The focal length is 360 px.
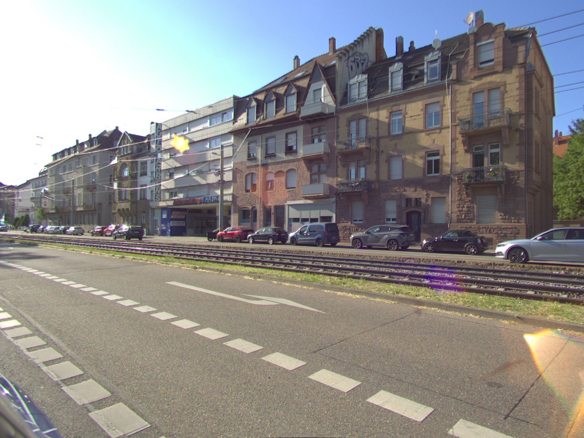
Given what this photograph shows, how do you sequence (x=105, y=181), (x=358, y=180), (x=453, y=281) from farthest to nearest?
(x=105, y=181), (x=358, y=180), (x=453, y=281)

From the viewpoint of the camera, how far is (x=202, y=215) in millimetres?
55011

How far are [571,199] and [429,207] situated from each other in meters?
22.3

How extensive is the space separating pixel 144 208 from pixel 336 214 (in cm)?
3597

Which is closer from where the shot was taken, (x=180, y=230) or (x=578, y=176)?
(x=578, y=176)

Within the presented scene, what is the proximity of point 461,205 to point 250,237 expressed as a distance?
17.5 m

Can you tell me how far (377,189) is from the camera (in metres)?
28.9

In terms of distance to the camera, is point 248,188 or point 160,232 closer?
point 248,188

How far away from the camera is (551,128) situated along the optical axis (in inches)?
1211

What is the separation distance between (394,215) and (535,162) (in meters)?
10.0

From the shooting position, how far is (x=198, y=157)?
4661 centimetres

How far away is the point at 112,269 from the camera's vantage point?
1187 cm

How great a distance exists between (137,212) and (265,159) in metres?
29.7

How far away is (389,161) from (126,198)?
45.9 metres

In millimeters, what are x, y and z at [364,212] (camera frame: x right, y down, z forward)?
(6033, -514, 29803)

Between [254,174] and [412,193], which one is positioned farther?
[254,174]

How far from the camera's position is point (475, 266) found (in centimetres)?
1245

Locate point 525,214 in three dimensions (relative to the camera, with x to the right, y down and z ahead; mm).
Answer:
(14440, -264, 21840)

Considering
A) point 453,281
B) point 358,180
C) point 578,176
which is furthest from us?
point 578,176

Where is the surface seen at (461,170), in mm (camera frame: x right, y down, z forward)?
(11630, -3214, 24462)

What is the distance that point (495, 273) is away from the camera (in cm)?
1064

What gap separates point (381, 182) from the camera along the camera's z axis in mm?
28756

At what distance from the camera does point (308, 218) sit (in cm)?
3393
